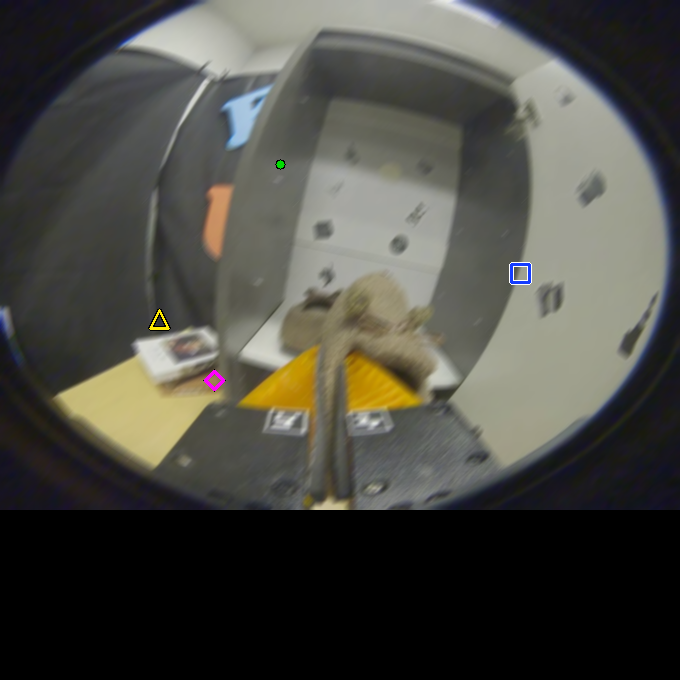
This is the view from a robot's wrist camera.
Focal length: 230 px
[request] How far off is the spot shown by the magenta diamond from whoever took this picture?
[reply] ~0.464 m
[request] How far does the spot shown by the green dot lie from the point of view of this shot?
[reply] ~0.304 m
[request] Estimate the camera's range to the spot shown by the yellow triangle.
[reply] ~0.721 m
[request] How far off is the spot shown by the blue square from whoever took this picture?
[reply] ~0.233 m
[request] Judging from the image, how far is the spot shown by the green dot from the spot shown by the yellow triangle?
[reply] ~0.941 m
